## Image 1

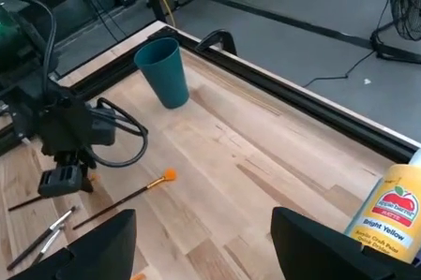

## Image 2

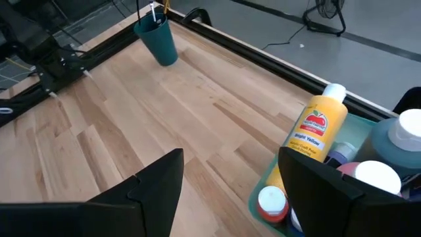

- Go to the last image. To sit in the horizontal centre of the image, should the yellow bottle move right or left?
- Left
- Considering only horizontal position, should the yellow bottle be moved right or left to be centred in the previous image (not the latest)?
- Left
